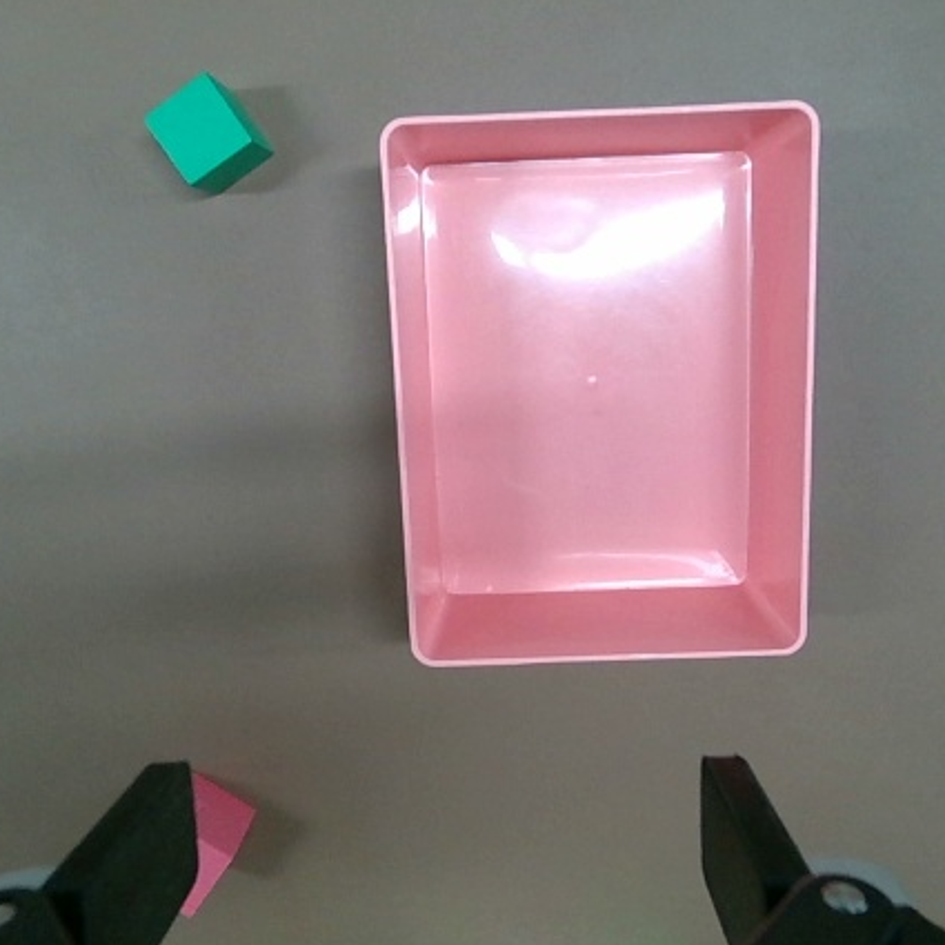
Query: How far past the fingertips, in the pointing direction, is the bin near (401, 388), in centimeters? Tell me briefly.
Result: Around 34.4 centimeters to go.
Query: left or right of the jaws: the bin
Tell me briefly.
Result: Left.
Query: How big a vertical shift, in the tool frame, aims the gripper at the bin, in centimeters? Tell me briefly.
Result: 6.0 centimeters up in the tool frame.
